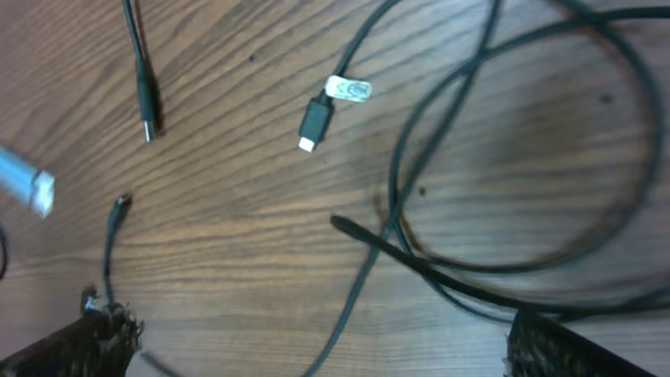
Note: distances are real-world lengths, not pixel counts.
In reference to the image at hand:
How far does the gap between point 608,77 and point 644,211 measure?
0.186ft

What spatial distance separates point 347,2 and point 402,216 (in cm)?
10.6

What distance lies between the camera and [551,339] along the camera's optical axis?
0.261 ft

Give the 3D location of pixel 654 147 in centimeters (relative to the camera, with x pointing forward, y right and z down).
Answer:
(14.8, 12.3, -1.6)

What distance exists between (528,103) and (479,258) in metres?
0.08

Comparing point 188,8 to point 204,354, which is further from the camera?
point 204,354

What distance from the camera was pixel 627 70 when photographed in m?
0.14

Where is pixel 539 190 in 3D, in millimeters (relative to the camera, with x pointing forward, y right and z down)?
(169, 90, 1)

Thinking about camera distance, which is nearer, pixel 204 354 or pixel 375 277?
pixel 375 277

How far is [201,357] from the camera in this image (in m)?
0.30

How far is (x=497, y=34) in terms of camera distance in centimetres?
15.7

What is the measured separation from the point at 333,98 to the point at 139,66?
0.13 m

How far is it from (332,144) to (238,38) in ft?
0.25

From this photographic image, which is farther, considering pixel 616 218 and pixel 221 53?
pixel 221 53

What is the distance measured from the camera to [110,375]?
0.268 feet

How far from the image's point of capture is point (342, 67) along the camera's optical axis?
18.5cm

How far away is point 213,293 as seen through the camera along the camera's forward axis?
0.27 metres

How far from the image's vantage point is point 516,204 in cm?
17.4

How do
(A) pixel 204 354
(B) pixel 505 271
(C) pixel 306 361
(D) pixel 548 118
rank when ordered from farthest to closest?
(A) pixel 204 354 → (C) pixel 306 361 → (B) pixel 505 271 → (D) pixel 548 118

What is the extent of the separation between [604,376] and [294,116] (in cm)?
17.0

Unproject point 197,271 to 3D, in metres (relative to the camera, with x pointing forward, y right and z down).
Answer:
(0.274, -0.100, 0.060)

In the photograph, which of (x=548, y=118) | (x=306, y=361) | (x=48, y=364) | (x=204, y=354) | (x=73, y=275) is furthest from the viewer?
(x=73, y=275)

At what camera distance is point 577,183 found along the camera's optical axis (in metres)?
0.16
